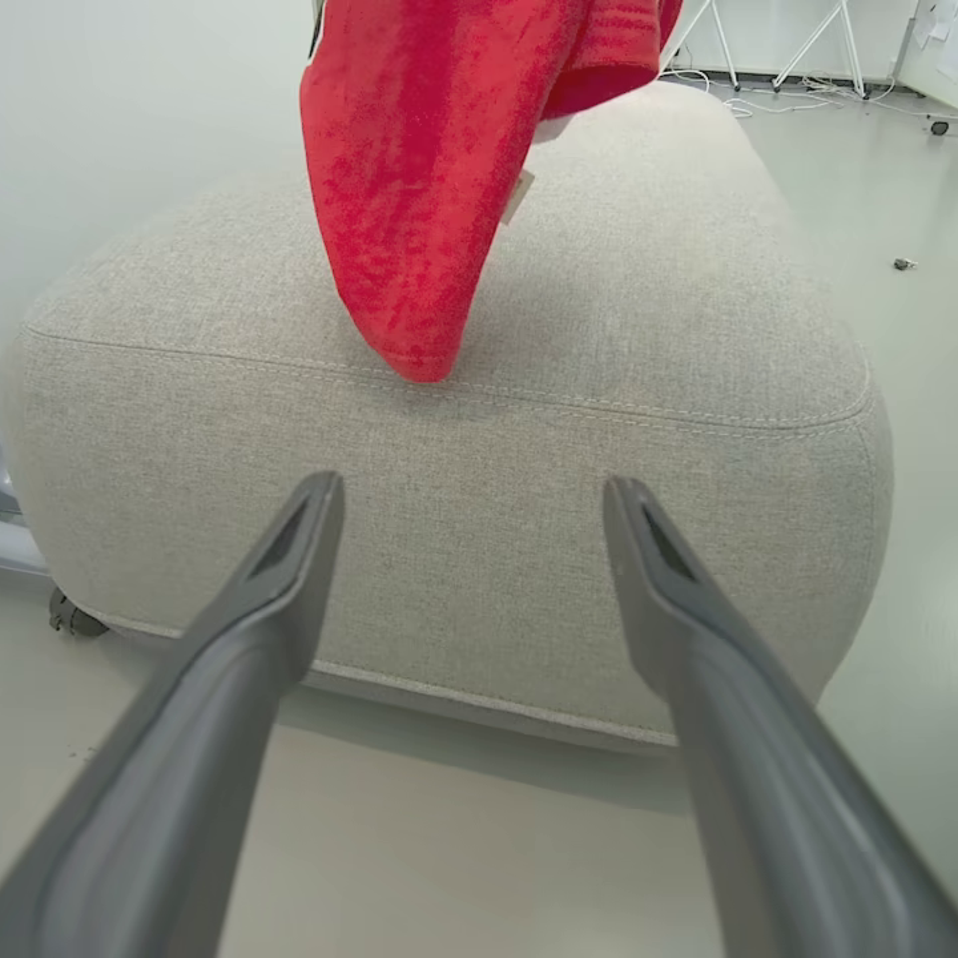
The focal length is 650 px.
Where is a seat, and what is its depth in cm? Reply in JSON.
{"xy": [451, 534], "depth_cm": 34.4}
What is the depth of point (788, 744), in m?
0.062
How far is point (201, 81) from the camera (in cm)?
91.6
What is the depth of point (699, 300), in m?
0.361
